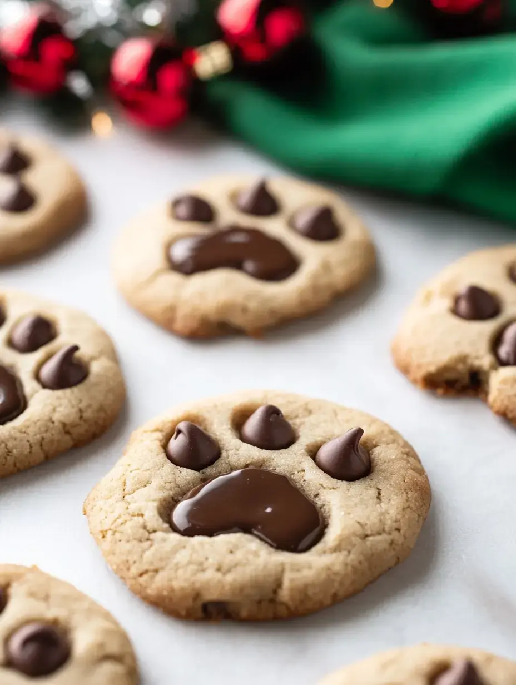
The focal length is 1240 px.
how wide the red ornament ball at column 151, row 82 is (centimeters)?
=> 2.9 centimeters wide.
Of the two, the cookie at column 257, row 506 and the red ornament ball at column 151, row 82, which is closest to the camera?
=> The cookie is closest.
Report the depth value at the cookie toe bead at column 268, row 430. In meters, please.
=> The cookie toe bead at column 268, row 430 sits about 0.271 meters away.
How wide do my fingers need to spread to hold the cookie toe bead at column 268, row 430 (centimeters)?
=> It measures about 1.1 centimeters.
